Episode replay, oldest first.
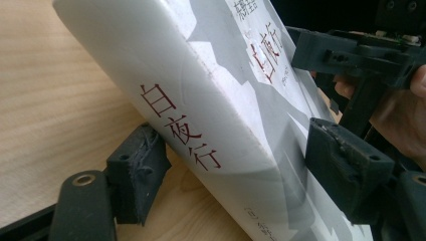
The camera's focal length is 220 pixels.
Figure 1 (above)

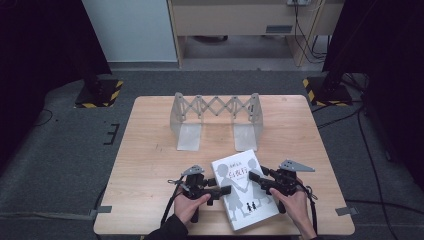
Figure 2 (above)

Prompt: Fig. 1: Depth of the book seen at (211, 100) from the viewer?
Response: 7.0 centimeters

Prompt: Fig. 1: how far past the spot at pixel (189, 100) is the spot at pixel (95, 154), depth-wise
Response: 5.1 centimeters

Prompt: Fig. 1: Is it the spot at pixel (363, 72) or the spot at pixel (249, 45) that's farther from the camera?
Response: The spot at pixel (363, 72)

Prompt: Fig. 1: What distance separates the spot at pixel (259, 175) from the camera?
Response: 7.9 centimeters

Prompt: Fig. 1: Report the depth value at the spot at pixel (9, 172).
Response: 9.6 centimeters

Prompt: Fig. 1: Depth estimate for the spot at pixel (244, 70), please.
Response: 8.5 centimeters

